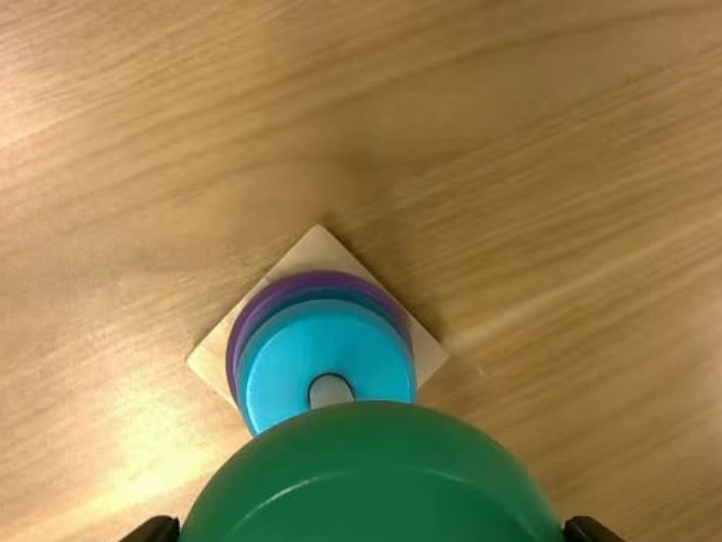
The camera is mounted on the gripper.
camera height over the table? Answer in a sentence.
The camera is at 27.6 cm.

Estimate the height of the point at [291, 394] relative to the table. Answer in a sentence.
It's 7.8 cm up.

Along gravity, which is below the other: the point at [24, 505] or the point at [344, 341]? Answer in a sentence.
The point at [24, 505] is lower.

